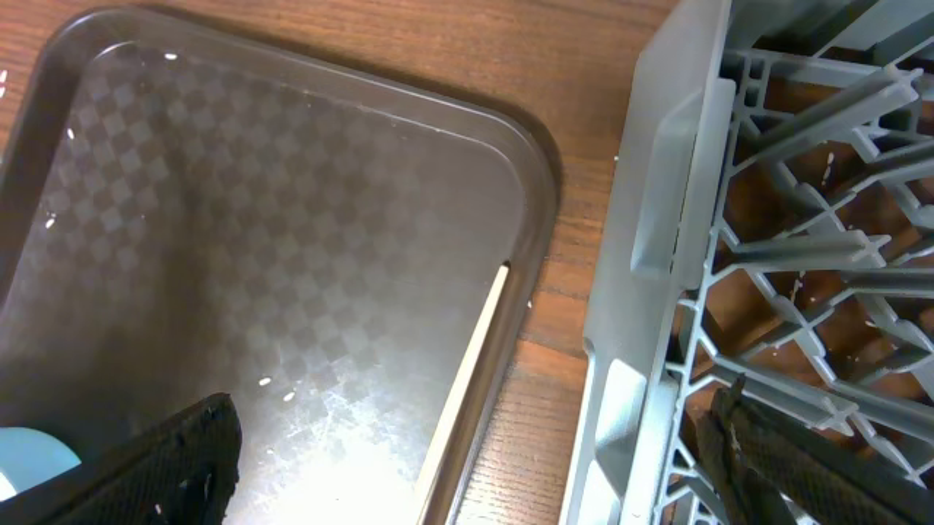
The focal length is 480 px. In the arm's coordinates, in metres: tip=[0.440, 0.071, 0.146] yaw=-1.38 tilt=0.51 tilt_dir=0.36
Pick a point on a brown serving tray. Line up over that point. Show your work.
Brown serving tray: at (270, 209)
Going straight down, the gripper lands at: (491, 349)
Offset right in the image ~ -0.120 m
Offset up in the image ~ 0.074 m
Image right, in the arm's axes = (cos(yaw), sin(yaw)) = (cos(-1.38), sin(-1.38)) = (0.190, -0.982)
Image up, in the arm's axes = (-sin(yaw), cos(yaw)) = (0.982, 0.190)
Move = offset right * image right + offset up * image up = -0.120 * (0.190, -0.982) + 0.074 * (0.982, 0.190) = (0.050, 0.132) m
Target = tip + move = (0.440, 0.071) + (0.050, 0.132) = (0.490, 0.203) m
Length of the move = sqrt(0.050**2 + 0.132**2) = 0.141 m
Lined up before the move (within 0.02 m)? 0.141 >= 0.02, so no
